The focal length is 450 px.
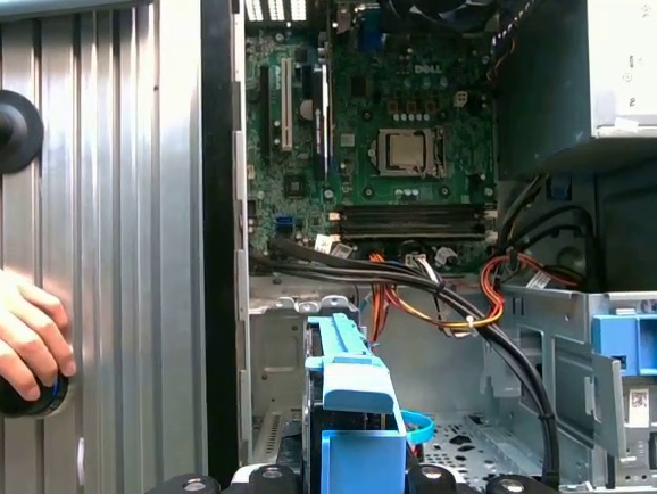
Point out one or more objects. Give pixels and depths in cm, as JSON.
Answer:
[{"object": "black knob", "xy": [16, 397], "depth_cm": 38.4}]

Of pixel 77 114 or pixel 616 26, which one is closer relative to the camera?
pixel 616 26

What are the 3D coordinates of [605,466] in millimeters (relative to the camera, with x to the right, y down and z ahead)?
(185, 146, 297)

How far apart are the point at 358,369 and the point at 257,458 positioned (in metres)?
0.244

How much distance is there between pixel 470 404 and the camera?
453 mm

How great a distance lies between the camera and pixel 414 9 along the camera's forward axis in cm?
36.7

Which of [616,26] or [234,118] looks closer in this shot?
[234,118]

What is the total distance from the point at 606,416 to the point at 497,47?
34.3 cm

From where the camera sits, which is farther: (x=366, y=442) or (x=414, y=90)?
(x=414, y=90)

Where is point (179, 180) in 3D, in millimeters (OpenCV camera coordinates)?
(-150, -67, 450)

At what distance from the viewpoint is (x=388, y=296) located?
0.375 metres

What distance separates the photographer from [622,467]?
296mm

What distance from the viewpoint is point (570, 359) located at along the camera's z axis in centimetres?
32.0

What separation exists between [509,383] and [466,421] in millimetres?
70

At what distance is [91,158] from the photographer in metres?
0.449

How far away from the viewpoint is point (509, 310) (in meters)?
0.408

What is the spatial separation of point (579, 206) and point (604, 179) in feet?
0.109

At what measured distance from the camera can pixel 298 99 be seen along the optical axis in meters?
0.435
